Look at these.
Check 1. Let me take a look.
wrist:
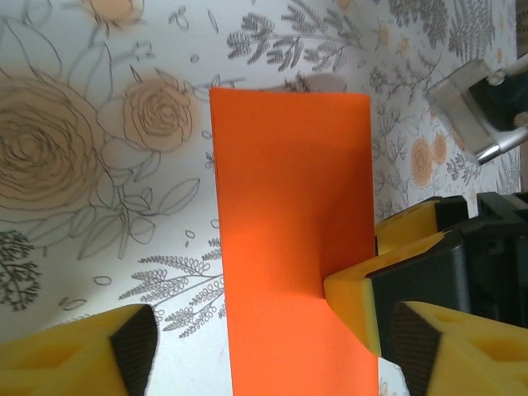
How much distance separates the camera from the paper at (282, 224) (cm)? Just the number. 15.4
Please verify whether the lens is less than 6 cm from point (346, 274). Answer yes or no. no
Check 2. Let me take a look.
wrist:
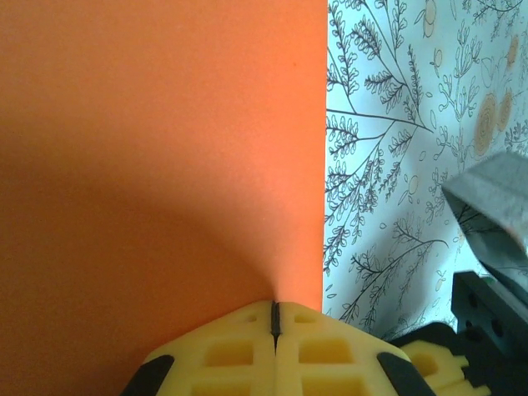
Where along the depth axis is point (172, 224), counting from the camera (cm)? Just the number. 6.8
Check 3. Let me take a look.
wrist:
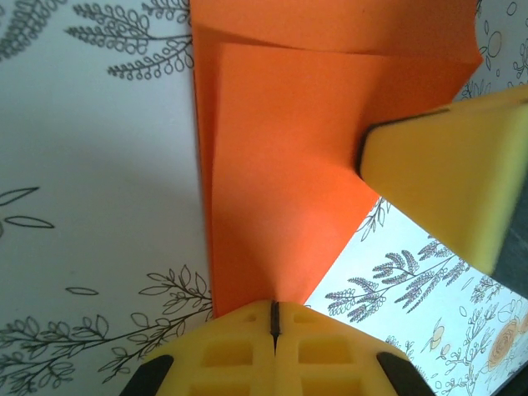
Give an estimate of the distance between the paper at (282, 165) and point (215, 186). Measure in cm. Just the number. 1.8
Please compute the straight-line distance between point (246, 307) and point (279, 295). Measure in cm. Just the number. 1.4
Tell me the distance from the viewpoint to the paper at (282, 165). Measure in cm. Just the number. 8.2
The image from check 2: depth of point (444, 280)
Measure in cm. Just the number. 20.5
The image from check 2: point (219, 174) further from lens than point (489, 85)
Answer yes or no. no
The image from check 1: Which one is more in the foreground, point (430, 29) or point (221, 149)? point (221, 149)
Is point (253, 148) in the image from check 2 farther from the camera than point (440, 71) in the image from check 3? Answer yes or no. no
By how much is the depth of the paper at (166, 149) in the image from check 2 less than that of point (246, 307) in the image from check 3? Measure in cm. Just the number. 2.2
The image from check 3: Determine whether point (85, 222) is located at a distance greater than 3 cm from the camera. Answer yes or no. yes
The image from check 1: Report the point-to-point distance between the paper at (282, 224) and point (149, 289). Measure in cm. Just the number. 6.5
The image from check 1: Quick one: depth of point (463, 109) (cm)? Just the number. 13.2
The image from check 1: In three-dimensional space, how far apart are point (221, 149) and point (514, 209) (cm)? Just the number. 12.3
